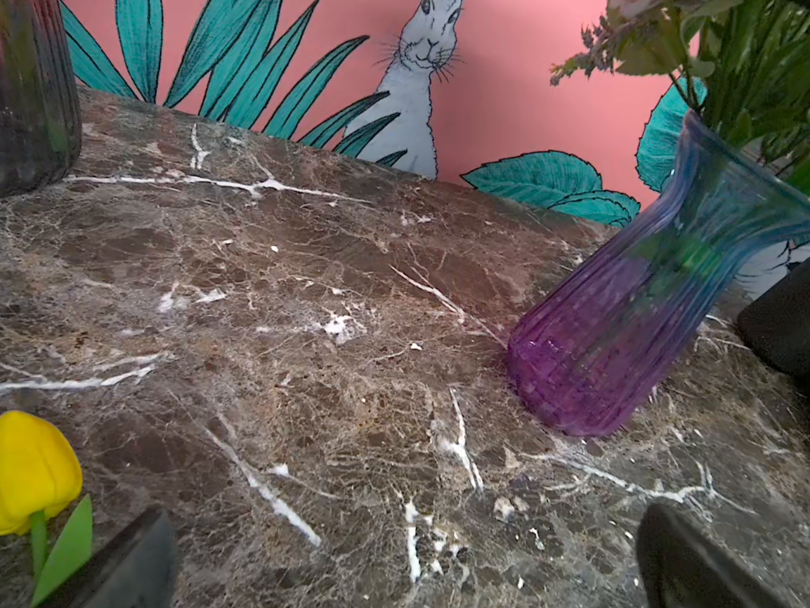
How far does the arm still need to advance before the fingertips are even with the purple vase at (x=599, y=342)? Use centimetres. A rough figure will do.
21
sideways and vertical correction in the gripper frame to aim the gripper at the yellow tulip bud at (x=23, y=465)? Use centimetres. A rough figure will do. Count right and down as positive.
-15, 7
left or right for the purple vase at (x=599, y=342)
right
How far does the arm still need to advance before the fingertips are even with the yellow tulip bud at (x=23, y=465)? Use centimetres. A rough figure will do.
7
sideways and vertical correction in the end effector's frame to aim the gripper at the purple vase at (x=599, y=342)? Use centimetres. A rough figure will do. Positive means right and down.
14, 11
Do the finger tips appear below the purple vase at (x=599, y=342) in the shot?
yes
